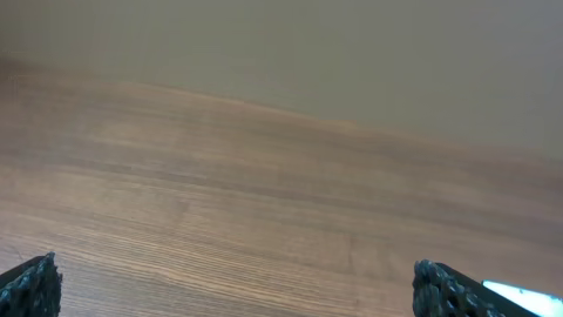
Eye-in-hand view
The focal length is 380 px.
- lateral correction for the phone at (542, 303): Right 0.26 m.
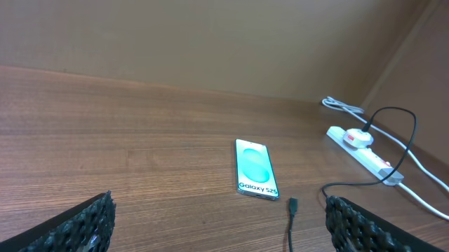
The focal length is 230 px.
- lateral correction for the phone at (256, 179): Right 0.05 m.
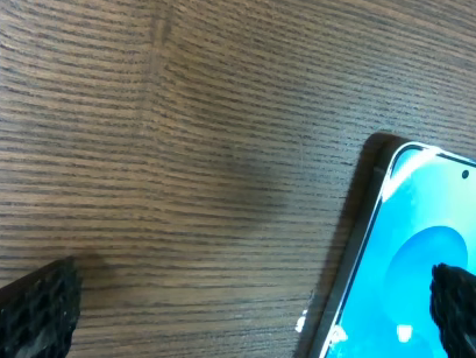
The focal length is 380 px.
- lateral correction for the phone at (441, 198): Right 0.07 m.
